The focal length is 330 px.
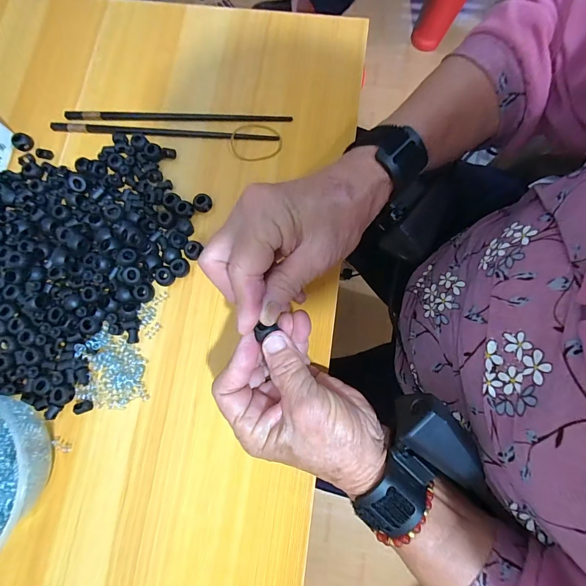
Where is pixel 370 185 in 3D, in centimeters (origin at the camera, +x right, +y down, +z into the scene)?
(5.1, -7.1, 21.5)

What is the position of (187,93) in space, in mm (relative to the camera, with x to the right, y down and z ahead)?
(-111, -210, 343)

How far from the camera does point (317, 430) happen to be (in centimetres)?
20.3

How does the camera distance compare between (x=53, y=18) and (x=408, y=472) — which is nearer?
(x=408, y=472)

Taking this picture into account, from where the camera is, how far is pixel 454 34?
1.034 metres

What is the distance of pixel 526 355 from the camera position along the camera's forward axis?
0.221m

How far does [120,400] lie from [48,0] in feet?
1.523

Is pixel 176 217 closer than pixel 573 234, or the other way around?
pixel 573 234

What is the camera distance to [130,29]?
36.9 centimetres

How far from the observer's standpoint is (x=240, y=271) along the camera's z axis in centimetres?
20.3

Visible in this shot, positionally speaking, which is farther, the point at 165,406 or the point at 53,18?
the point at 53,18

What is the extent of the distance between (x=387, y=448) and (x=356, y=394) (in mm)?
43

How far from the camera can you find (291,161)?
1.093 ft

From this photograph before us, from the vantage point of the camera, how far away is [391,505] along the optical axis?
0.208 metres

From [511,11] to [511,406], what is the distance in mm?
284

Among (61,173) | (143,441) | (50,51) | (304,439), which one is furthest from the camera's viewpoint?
(50,51)

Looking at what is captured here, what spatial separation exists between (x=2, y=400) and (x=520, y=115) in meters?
0.488

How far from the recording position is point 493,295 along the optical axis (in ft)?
0.809

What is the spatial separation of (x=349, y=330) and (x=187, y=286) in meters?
0.579

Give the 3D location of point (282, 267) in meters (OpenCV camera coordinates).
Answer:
(-0.007, -0.017, 0.219)

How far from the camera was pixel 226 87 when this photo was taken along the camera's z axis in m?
0.346

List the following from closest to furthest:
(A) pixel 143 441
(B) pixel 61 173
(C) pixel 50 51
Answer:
(A) pixel 143 441 → (B) pixel 61 173 → (C) pixel 50 51

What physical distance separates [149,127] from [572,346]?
0.403m
